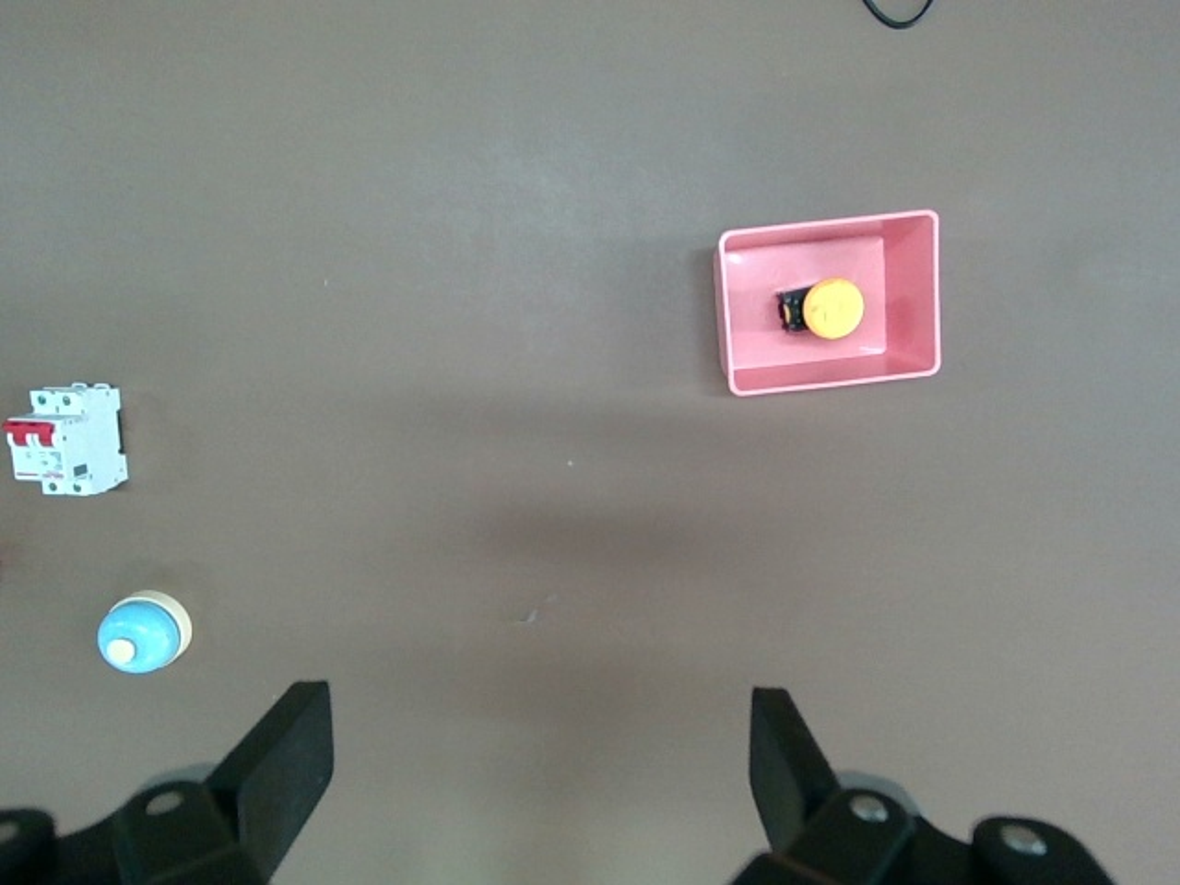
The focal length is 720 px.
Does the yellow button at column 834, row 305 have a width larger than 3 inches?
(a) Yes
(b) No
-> (b)
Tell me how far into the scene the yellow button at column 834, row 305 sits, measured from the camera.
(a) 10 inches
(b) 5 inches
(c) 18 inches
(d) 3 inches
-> (c)
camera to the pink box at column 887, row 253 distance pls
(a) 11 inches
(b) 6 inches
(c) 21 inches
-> (c)
